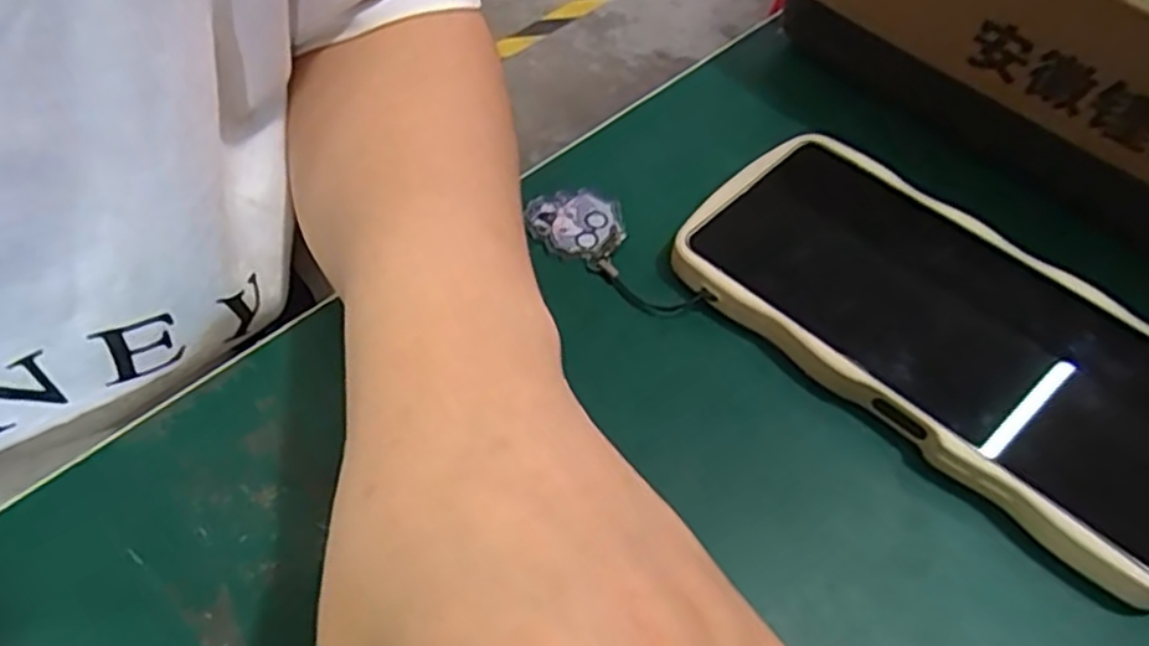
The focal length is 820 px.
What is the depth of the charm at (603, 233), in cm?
27.7
